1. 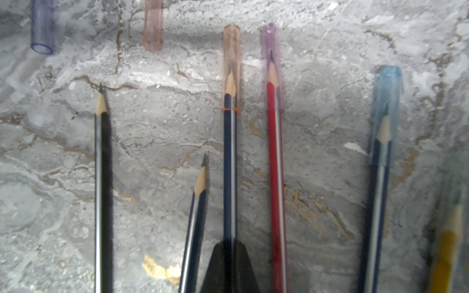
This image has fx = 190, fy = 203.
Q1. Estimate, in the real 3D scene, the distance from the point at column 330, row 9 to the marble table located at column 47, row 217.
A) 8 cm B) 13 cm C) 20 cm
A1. C

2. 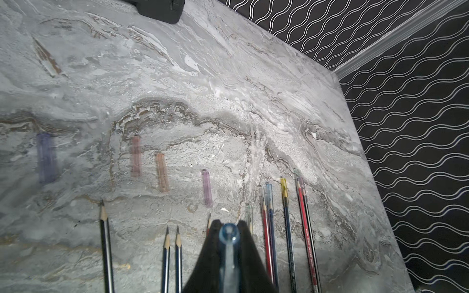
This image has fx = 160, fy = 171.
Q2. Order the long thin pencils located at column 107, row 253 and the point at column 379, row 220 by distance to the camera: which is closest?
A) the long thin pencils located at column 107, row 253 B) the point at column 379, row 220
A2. A

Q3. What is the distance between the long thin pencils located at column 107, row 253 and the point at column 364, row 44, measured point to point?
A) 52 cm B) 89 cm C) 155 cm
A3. B

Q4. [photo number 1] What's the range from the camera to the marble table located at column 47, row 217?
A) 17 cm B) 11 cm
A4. B

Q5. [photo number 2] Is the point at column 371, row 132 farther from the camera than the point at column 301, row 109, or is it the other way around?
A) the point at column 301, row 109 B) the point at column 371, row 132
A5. B

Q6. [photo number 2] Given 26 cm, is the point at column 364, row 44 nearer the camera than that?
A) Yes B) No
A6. B

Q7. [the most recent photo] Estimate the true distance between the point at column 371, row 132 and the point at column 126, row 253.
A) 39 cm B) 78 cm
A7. B

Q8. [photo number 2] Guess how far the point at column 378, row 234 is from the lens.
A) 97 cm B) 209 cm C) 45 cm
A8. C

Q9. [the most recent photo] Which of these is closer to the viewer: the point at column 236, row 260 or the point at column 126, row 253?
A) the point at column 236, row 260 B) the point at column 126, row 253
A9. A

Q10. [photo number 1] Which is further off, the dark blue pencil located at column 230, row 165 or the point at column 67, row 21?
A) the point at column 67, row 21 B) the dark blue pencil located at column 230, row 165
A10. A

